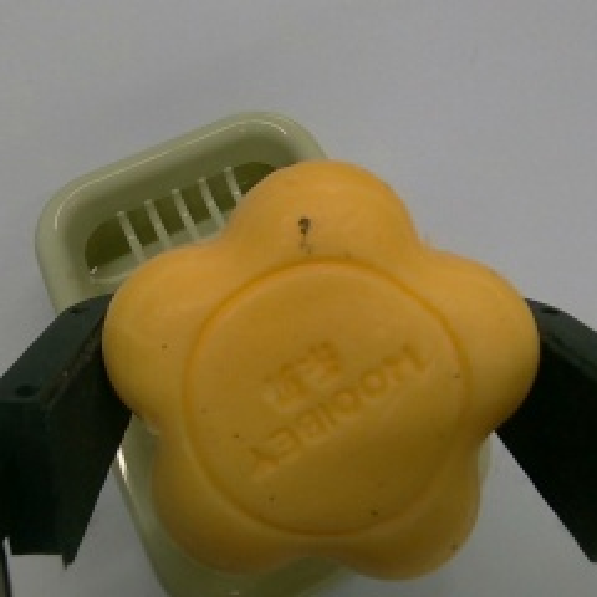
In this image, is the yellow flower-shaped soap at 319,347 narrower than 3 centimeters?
No
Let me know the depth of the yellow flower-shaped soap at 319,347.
Around 6.7 centimeters.
